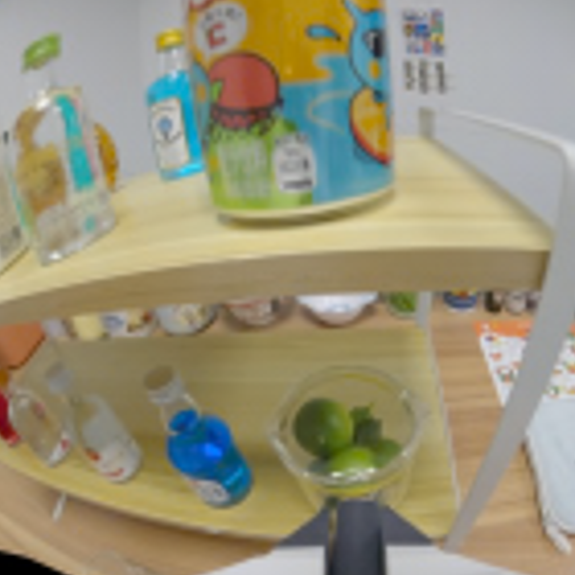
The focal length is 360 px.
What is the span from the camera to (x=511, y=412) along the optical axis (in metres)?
0.087

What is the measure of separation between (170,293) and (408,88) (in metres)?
1.867

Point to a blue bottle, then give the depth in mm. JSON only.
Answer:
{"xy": [211, 457], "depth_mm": 169}

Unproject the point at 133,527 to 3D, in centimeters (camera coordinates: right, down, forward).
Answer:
(-19.9, 27.1, 32.7)

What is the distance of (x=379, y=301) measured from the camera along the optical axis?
635mm

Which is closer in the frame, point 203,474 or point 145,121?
point 203,474

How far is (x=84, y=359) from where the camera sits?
0.366 metres

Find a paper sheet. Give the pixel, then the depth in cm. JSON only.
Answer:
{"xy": [572, 416], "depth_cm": 31.8}

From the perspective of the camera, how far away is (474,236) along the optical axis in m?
0.071

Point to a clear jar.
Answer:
(51, 186)

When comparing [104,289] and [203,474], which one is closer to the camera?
[104,289]

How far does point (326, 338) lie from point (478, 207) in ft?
0.802

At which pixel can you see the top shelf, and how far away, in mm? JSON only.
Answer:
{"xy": [297, 248], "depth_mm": 77}

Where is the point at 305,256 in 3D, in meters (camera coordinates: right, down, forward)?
(0.004, -0.007, 0.075)

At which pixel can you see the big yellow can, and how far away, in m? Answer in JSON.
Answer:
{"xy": [285, 63], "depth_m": 0.067}

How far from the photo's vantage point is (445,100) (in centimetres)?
151.8

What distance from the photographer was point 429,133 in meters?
0.215

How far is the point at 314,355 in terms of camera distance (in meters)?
0.304

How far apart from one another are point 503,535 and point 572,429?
166 mm

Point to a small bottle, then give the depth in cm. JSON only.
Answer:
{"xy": [174, 108], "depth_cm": 17.5}

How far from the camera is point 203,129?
85mm

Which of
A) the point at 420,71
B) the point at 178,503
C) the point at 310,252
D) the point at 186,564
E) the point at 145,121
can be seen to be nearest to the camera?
the point at 310,252

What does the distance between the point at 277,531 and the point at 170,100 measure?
0.250 metres
